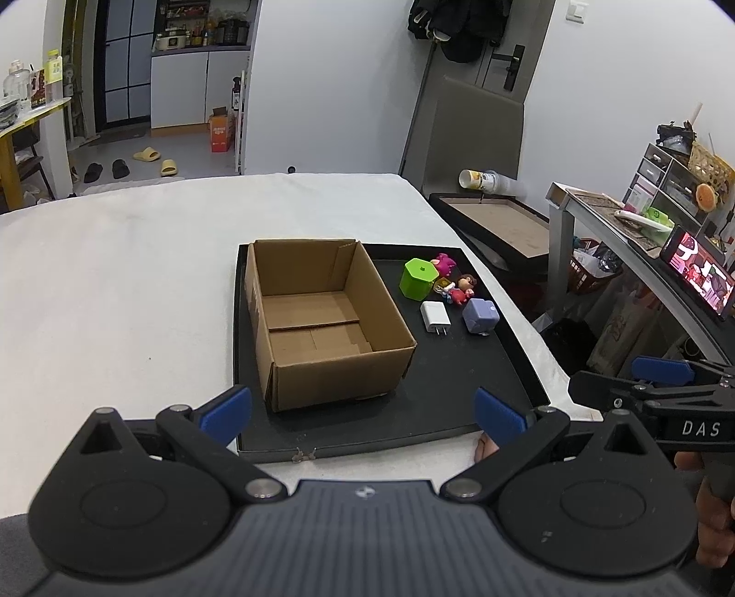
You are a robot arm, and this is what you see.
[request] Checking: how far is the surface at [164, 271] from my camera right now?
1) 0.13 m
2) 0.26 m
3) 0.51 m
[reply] 3
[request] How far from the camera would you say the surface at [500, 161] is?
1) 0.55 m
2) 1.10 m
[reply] 2
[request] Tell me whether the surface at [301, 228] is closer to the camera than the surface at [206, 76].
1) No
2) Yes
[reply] 2
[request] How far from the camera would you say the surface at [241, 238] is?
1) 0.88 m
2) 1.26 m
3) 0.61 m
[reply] 3
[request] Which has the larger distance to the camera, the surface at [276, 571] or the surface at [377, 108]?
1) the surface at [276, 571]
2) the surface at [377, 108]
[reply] 2
